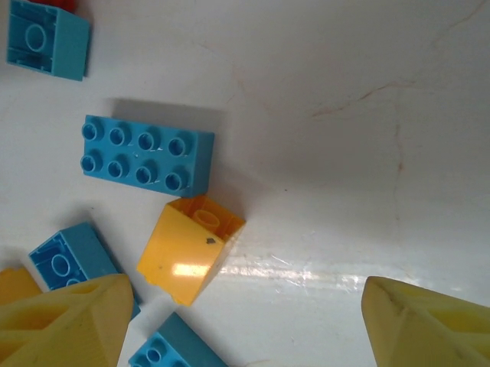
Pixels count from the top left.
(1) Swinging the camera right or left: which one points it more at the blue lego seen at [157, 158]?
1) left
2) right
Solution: 1)
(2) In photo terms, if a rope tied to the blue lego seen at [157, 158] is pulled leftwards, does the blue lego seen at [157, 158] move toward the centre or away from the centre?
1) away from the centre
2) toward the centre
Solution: 1)
